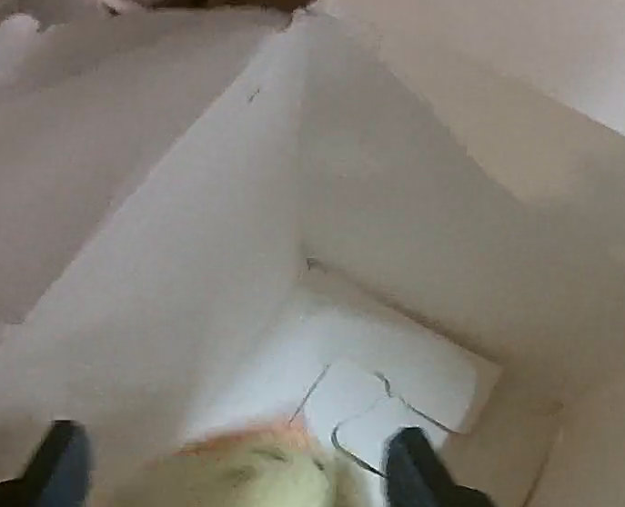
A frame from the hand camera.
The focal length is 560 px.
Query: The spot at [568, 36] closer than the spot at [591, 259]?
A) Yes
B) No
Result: A
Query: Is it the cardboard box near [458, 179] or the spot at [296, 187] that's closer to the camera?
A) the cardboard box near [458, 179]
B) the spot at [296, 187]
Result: A
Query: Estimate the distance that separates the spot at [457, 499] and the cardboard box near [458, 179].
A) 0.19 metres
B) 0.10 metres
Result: B
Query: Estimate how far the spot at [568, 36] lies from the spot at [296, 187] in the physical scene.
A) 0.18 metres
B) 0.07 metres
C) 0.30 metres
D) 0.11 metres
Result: D
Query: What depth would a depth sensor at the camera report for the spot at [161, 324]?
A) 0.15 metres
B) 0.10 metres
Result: A
